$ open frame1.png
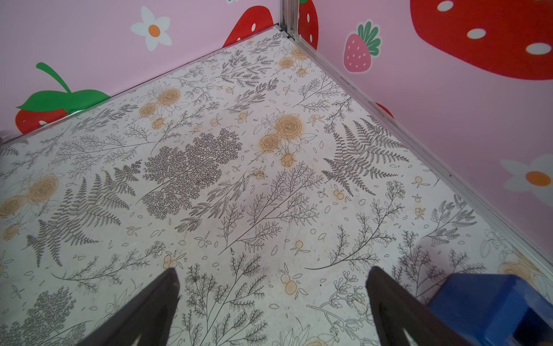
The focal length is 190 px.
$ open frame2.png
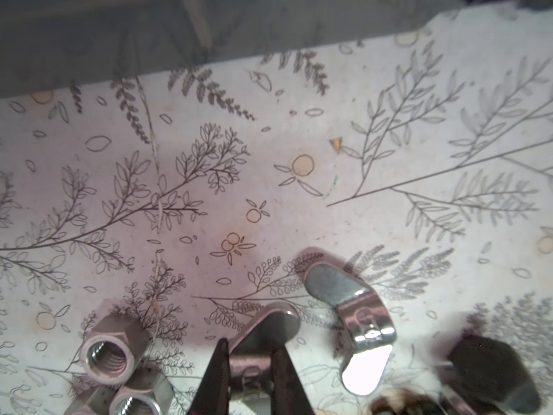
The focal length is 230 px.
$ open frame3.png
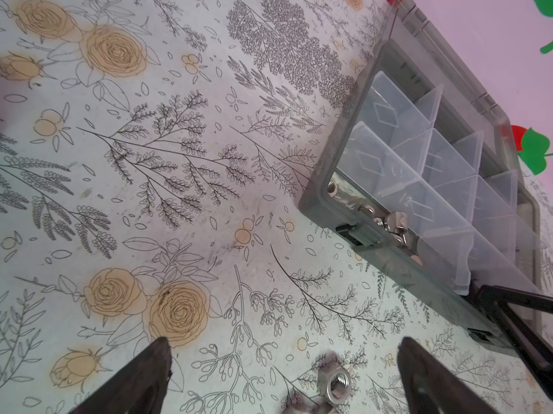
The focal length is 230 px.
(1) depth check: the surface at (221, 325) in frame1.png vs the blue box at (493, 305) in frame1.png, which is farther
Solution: The surface at (221, 325) in frame1.png.
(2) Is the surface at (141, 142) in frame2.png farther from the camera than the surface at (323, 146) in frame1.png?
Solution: Nope.
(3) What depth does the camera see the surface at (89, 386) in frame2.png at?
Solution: Approximately 10.3 cm.
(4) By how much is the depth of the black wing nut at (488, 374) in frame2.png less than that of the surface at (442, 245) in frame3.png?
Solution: 12.7 cm.
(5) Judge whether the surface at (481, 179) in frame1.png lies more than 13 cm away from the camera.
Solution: Yep.
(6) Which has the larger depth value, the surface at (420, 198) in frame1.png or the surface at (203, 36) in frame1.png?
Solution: The surface at (203, 36) in frame1.png.
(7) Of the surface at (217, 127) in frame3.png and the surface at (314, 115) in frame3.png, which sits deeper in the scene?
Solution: The surface at (314, 115) in frame3.png.
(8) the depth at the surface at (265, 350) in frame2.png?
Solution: Approximately 8.1 cm.
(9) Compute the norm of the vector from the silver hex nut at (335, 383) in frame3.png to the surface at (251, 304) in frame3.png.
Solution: Approximately 9.0 cm.
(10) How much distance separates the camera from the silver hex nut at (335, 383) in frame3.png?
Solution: Approximately 17.7 cm.
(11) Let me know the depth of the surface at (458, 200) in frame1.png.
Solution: Approximately 23.9 cm.
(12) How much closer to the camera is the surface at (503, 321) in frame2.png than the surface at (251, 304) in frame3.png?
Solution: 6.0 cm.
